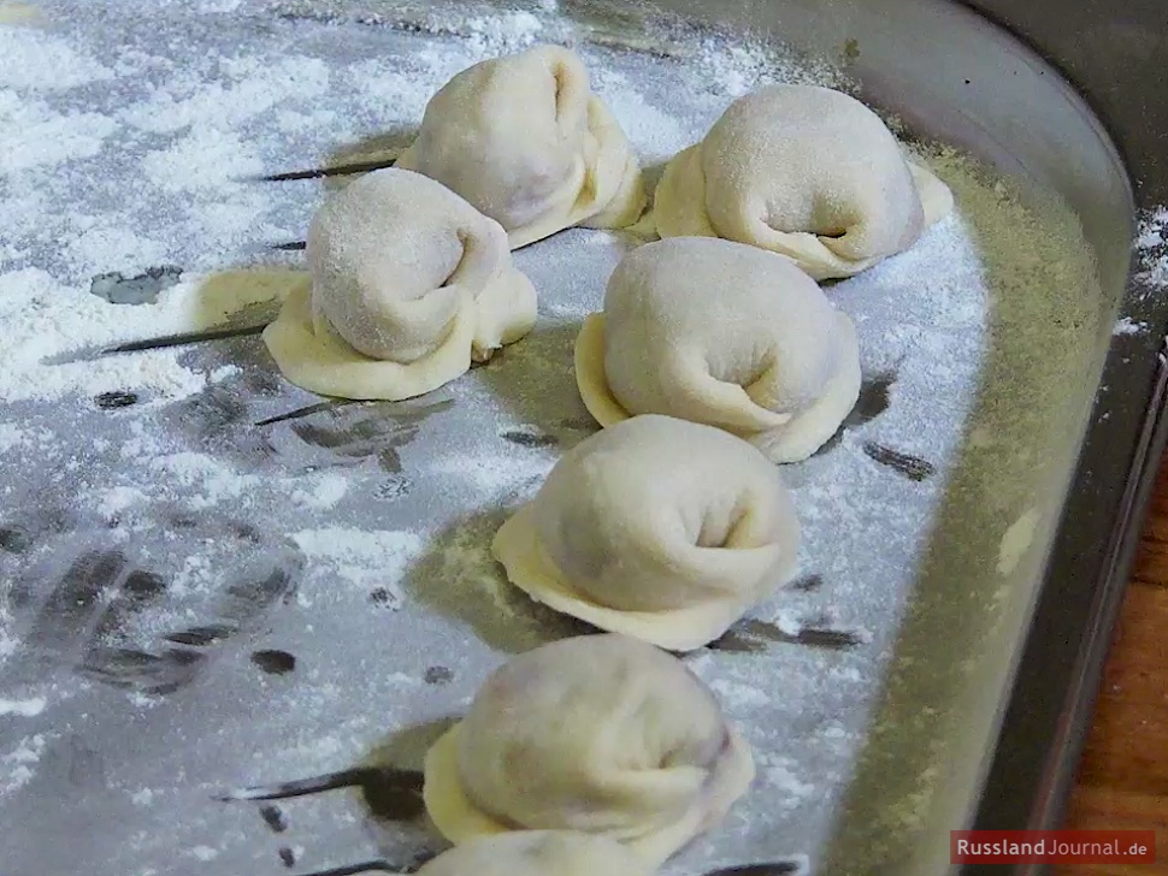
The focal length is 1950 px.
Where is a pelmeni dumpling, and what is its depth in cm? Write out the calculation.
Pixel: (589, 750)
Endpoints: (428, 757), (745, 745)
Span in the image = √((745 − 428)² + (757 − 745)²) = 317 px
Actual span ≈ 4.2 cm
Distance from the camera = focal length × actual span / span in the image = 1950 × 4.2 / 317 = 25.8 cm
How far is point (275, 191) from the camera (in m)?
0.359
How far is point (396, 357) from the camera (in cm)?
31.9
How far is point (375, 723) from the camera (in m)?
0.279
